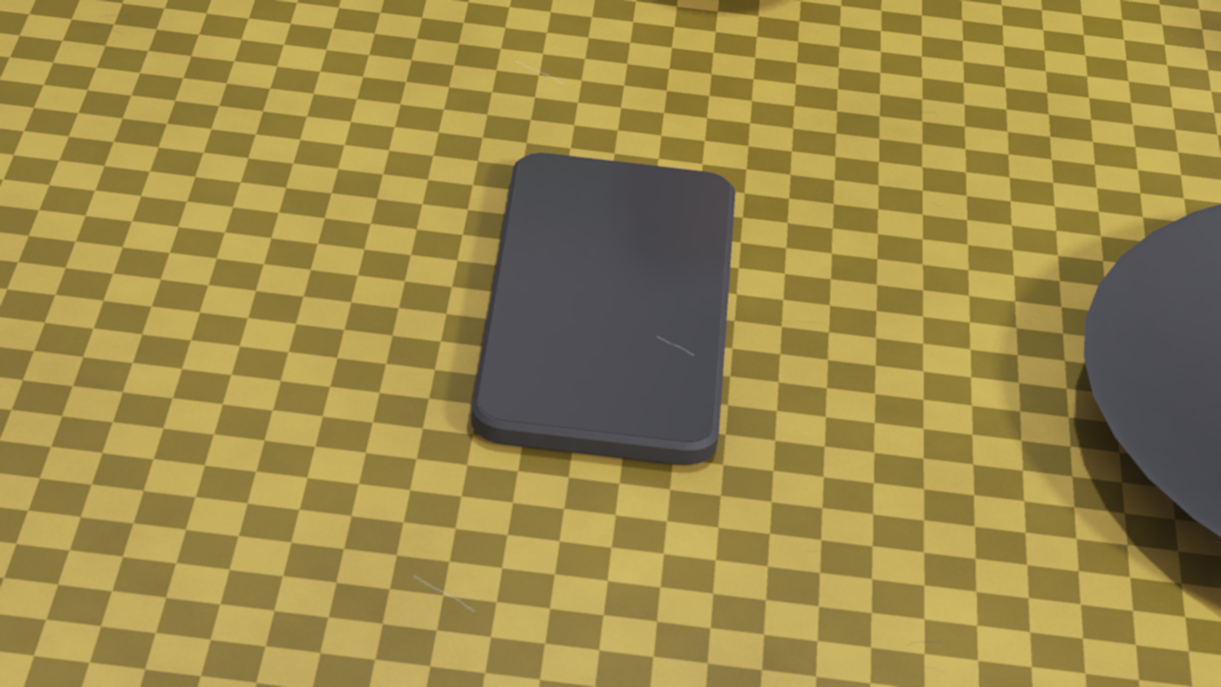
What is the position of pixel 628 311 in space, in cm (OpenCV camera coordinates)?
(0.5, -0.9, 96.7)

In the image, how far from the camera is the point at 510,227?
0.997 meters

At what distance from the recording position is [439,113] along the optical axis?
41.83 inches

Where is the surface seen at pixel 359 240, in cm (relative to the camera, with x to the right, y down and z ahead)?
(-7.7, -3.2, 99.9)

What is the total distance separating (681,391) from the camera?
36.88 inches

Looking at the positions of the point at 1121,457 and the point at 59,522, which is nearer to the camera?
the point at 59,522

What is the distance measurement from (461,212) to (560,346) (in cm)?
8.6

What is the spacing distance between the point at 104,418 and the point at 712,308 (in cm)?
18.5

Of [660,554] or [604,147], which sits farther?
[604,147]

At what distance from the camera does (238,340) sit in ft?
3.119

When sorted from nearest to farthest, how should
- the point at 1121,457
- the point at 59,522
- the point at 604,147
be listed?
the point at 59,522 < the point at 1121,457 < the point at 604,147

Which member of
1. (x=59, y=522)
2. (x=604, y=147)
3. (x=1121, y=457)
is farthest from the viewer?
(x=604, y=147)

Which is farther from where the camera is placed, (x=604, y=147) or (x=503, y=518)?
(x=604, y=147)

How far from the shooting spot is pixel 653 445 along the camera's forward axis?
0.917 m

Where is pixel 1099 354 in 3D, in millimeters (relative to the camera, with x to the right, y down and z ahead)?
(143, 3, 951)

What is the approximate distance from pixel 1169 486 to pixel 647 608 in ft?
0.499

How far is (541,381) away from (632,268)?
0.067m

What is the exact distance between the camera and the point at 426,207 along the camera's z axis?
1017 millimetres

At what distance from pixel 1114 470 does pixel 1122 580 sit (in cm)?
5.0

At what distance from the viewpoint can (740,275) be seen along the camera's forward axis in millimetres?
1002

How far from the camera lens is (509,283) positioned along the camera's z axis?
0.973 metres

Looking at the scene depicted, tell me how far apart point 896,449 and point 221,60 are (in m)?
0.282

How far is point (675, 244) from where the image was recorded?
0.998 metres
